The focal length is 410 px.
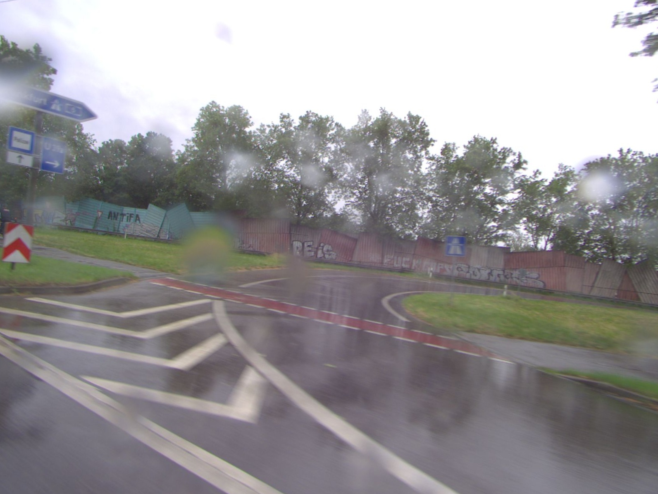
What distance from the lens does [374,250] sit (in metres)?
50.0

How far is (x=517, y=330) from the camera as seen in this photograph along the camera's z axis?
1219 centimetres

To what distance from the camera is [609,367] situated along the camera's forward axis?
8954 millimetres

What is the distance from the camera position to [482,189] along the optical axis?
48.3 meters

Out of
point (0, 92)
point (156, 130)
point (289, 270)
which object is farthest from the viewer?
point (289, 270)

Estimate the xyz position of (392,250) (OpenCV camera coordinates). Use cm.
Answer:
(777, 46, 4995)

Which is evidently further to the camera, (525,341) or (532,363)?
(525,341)

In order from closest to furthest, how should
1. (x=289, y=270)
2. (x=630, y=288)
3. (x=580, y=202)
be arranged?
(x=289, y=270)
(x=630, y=288)
(x=580, y=202)

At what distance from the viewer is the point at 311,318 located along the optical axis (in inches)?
404

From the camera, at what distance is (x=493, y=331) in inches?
468

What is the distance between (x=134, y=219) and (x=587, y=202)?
56.2 m

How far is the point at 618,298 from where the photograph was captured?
45283mm

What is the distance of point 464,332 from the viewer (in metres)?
11.8

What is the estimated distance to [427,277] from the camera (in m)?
40.1

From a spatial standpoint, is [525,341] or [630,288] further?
[630,288]

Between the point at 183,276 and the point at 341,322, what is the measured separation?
8086mm

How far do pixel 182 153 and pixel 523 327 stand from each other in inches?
1967

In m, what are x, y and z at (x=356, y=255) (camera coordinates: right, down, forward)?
(3.37, 0.99, 50.52)

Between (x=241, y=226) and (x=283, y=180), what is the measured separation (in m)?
8.37

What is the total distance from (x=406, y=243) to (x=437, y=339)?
40.3 meters

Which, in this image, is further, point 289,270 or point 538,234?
point 538,234

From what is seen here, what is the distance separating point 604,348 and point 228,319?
9.76 meters

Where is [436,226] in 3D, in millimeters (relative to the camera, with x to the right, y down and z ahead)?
(12665, -2242, 47735)
